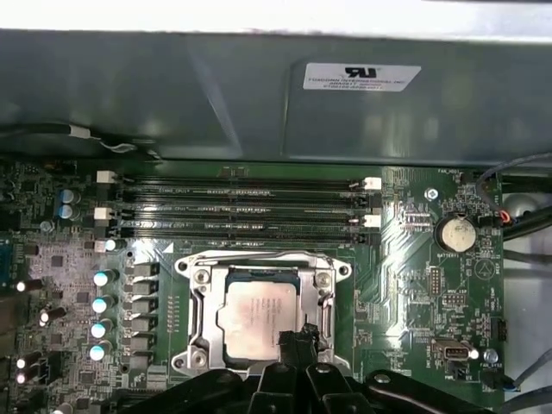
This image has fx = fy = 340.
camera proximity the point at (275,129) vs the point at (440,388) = point at (275,129)
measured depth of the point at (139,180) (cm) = 20.3
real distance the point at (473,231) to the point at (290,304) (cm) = 11.5
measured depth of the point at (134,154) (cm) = 20.1
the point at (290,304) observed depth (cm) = 19.3
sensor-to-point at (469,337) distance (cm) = 20.1
